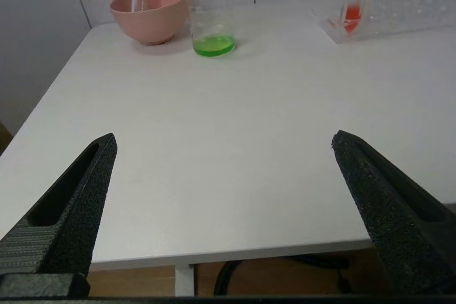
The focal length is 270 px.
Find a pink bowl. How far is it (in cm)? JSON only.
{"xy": [151, 25], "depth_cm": 48.3}
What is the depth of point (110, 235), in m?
0.25
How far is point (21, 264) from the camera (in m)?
0.06
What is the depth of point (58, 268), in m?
0.07
